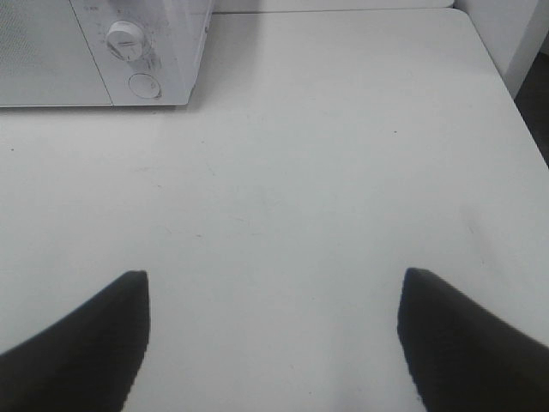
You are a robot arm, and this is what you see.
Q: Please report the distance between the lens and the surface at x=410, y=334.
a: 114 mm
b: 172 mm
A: a
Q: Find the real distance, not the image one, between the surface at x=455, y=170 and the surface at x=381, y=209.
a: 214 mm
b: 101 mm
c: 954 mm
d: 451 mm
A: b
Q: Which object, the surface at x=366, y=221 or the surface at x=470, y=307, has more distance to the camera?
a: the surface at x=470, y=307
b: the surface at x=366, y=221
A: b
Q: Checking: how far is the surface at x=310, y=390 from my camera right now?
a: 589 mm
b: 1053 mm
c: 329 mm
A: c
